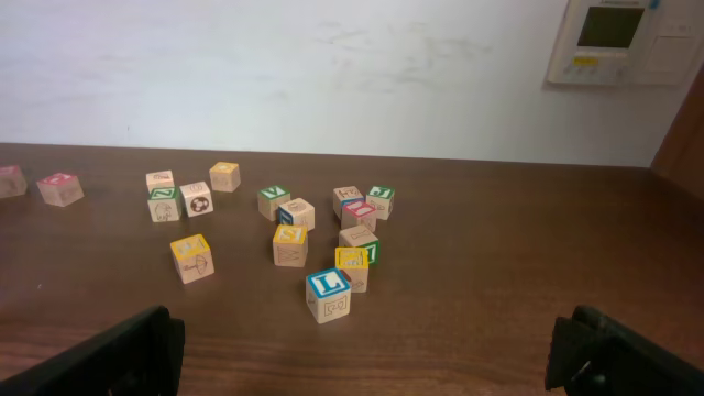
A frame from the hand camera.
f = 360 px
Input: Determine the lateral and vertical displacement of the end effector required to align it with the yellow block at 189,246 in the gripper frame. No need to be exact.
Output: 6in left; 4in down
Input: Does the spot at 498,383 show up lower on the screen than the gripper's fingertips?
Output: yes
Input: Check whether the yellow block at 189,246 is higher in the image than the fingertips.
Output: yes
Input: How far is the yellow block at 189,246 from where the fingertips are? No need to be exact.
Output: 11in
